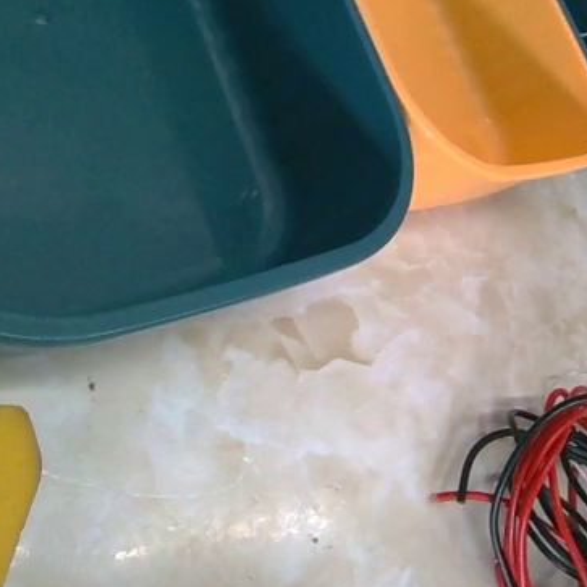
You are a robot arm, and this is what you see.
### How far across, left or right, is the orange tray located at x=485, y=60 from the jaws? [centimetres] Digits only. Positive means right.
+7.6

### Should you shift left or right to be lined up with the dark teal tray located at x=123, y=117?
left

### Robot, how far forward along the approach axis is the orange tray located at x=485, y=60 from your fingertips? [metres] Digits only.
0.299

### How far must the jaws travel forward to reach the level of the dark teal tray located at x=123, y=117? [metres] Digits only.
0.145

